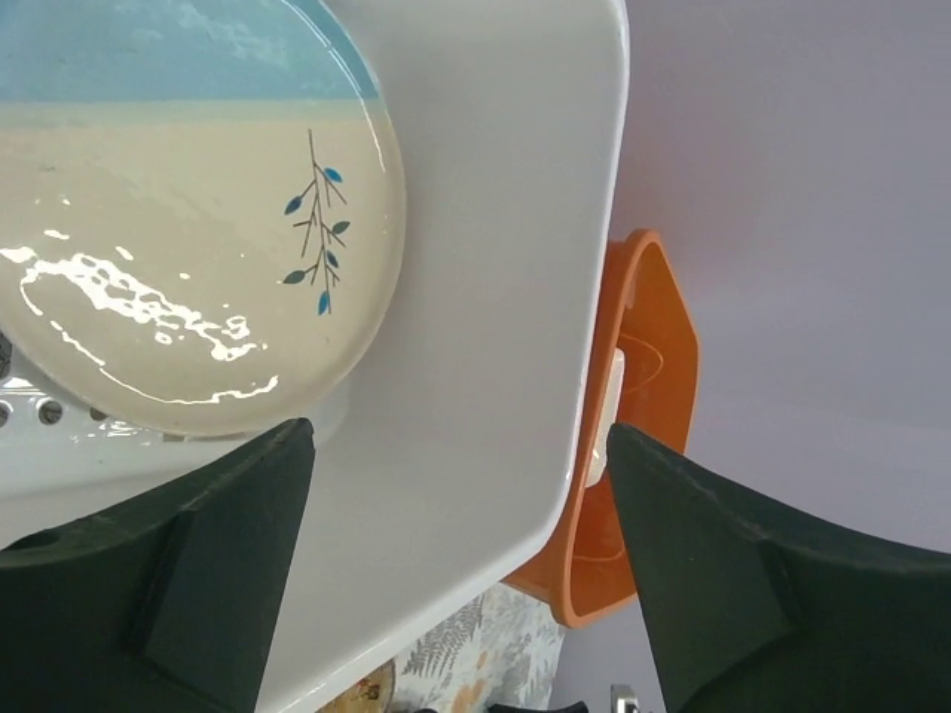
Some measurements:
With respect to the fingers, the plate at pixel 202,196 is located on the left.
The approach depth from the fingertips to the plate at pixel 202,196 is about 5 inches.
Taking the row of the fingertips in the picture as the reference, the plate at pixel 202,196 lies above it.
